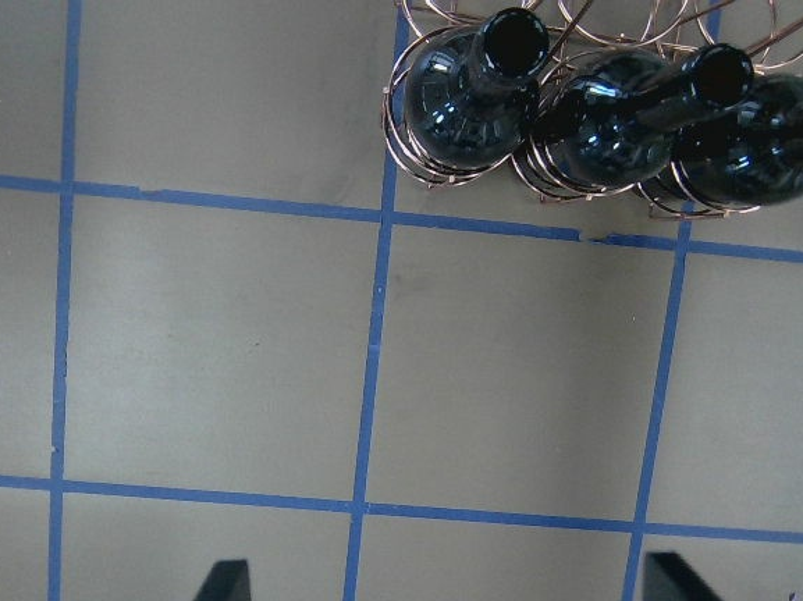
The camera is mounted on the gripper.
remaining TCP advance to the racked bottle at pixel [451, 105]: 7 in
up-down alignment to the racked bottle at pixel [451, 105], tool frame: 6 in up
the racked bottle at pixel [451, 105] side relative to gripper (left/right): Right
